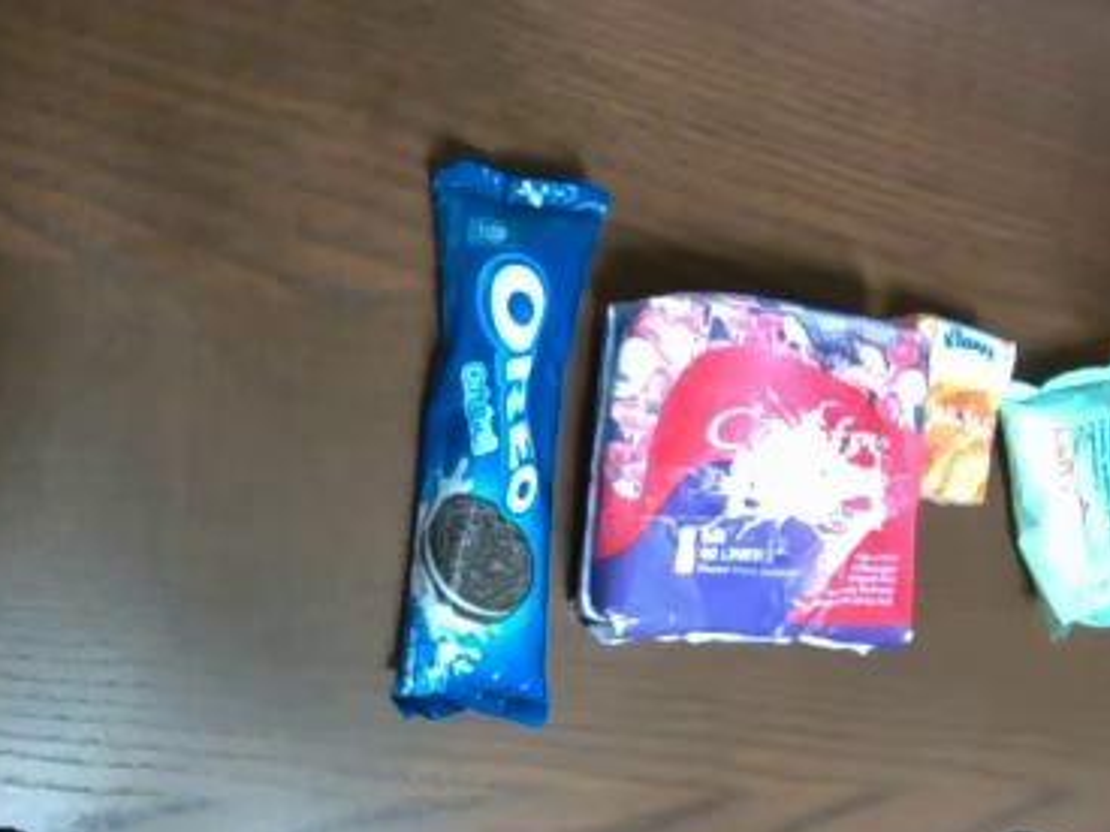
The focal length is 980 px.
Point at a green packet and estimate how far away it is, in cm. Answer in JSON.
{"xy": [1087, 420], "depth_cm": 42.7}
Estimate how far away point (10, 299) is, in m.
0.316
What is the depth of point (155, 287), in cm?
33.0
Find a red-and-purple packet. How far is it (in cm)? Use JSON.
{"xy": [758, 432], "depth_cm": 34.1}
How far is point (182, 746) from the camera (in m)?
0.348
